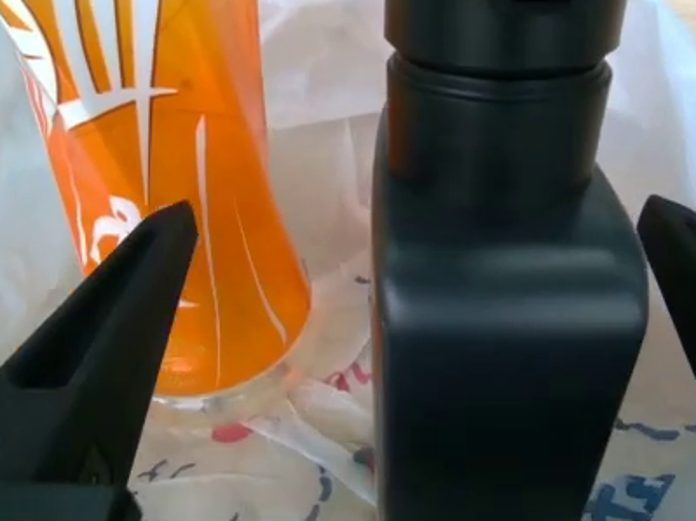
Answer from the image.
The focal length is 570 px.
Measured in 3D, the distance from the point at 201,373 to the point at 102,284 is seven centimetres.
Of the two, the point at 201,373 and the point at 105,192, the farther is the point at 201,373.
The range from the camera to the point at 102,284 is nine centimetres.
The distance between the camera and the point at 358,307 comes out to twenty-one centimetres.
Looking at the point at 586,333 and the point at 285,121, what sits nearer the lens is the point at 586,333.
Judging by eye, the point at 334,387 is eighteen centimetres from the camera.
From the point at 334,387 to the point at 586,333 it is twelve centimetres.
